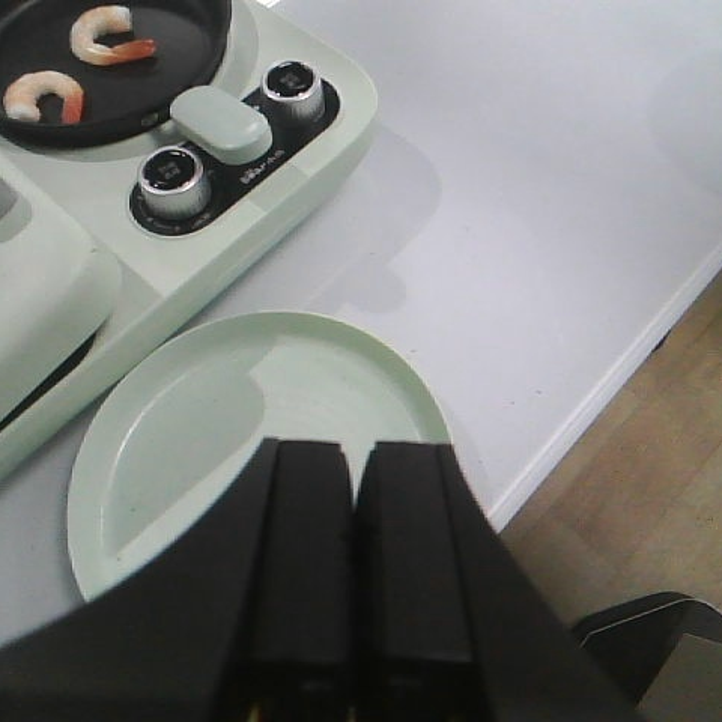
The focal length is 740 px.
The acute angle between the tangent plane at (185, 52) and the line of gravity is 87°.
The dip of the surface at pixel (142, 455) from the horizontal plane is 6°.
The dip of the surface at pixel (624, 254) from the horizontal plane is 0°.
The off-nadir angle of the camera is 26°.
